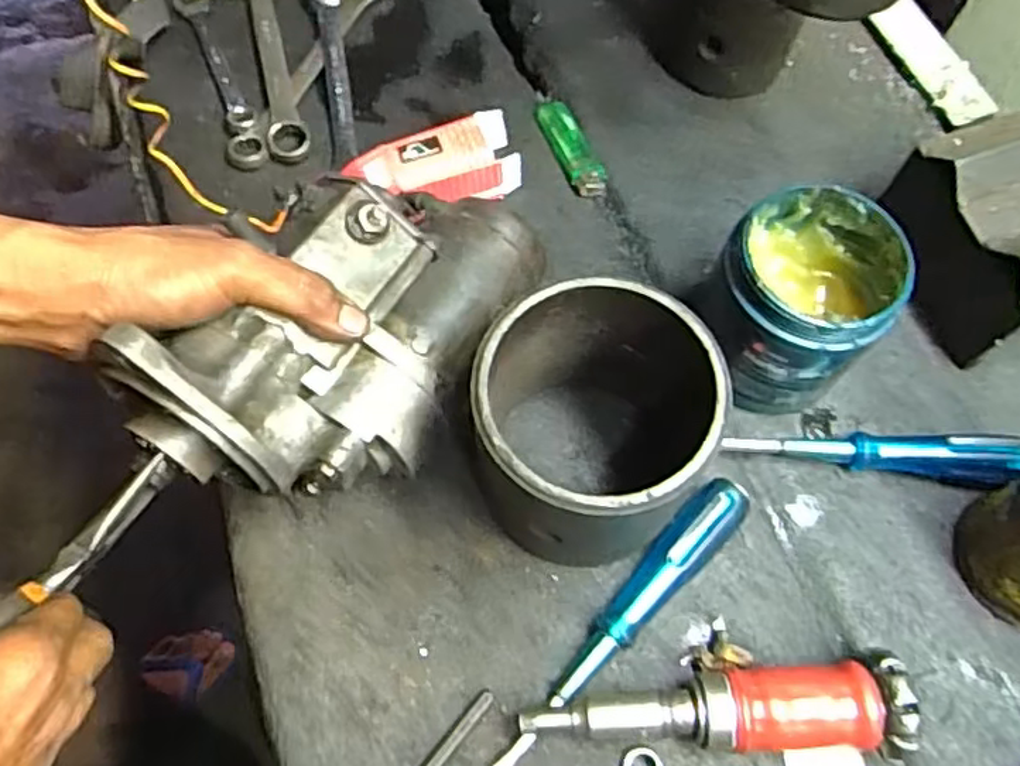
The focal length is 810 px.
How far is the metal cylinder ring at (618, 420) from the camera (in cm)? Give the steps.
Opposite edges: (595, 277), (595, 567)
Actual span across the view ≈ 14.4 cm
Span in pixels = 567 - 277 = 290 px
Depth = focal length × actual span / span in pixels = 810 × 14.4 / 290 = 40.2 cm
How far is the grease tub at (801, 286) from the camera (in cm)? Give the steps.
Opposite edges: (733, 400), (903, 230)
Actual span across the view ≈ 13.2 cm
Span in pixels = √((903 - 733)² + (400 - 230)²) = 240 px
Depth = focal length × actual span / span in pixels = 810 × 13.2 / 240 = 44.5 cm
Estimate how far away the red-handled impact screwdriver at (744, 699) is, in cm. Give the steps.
Opposite edges: (518, 714), (919, 726)
Actual span across the view ≈ 19.2 cm
Span in pixels = √((919 - 518)² + (726 - 714)²) = 401 px
Depth = focal length × actual span / span in pixels = 810 × 19.2 / 401 = 38.8 cm
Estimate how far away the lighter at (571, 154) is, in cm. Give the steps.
Opposite edges: (545, 99), (598, 197)
Actual span across the view ≈ 7.5 cm
Span in pixels = √((598 - 545)² + (197 - 99)²) = 111 px
Depth = focal length × actual span / span in pixels = 810 × 7.5 / 111 = 54.7 cm
